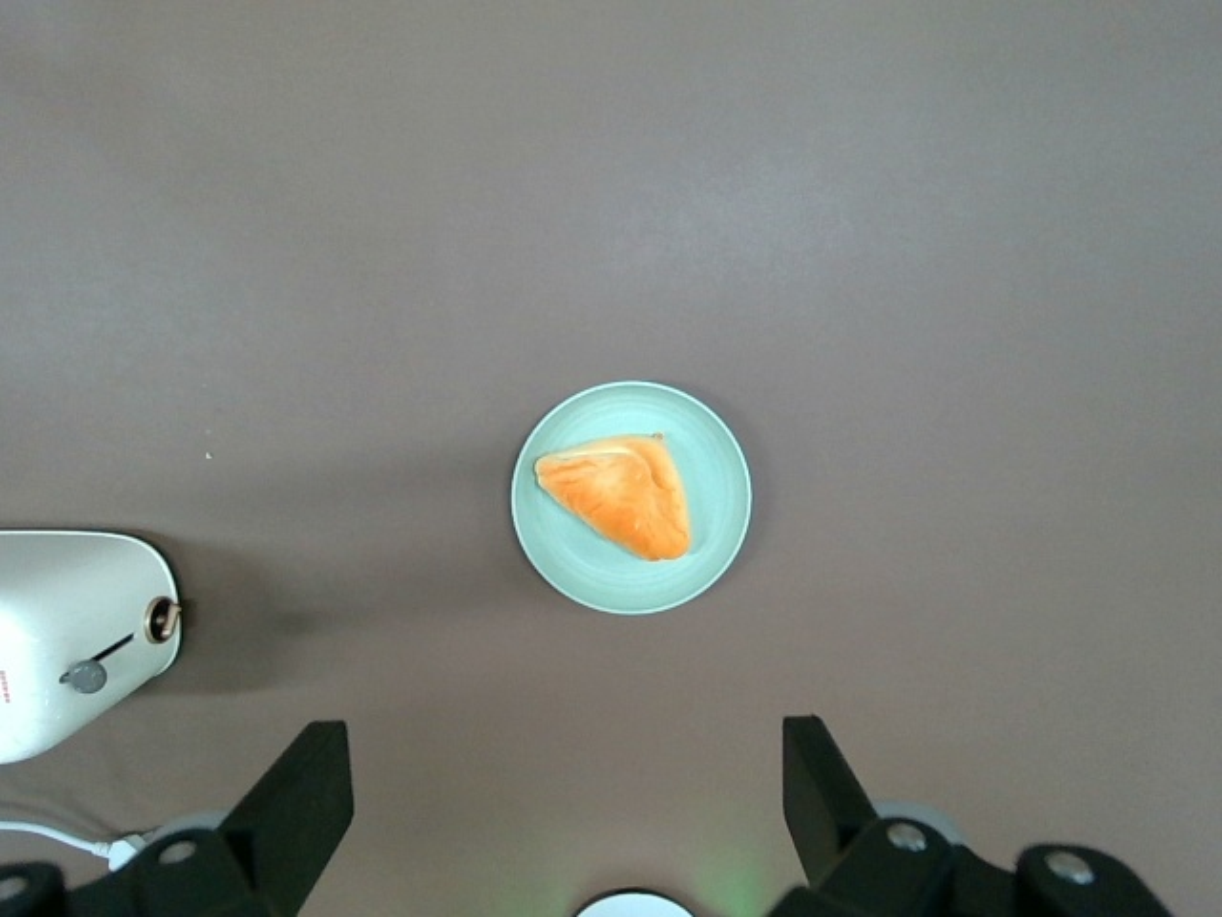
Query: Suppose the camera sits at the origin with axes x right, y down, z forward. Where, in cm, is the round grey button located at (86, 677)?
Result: (-37.4, 15.3, 51.2)
